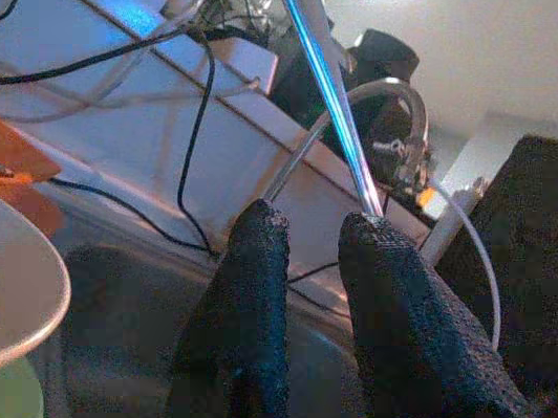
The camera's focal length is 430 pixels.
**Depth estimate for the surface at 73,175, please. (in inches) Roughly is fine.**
It's about 21 inches away.

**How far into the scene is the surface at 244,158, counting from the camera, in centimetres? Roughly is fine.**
62 centimetres.

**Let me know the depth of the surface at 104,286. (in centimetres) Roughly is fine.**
Depth: 48 centimetres.

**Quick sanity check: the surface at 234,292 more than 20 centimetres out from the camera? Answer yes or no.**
No.

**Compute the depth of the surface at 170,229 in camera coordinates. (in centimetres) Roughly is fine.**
Around 60 centimetres.

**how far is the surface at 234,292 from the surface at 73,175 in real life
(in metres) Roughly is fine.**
About 0.52 metres, straight-line.

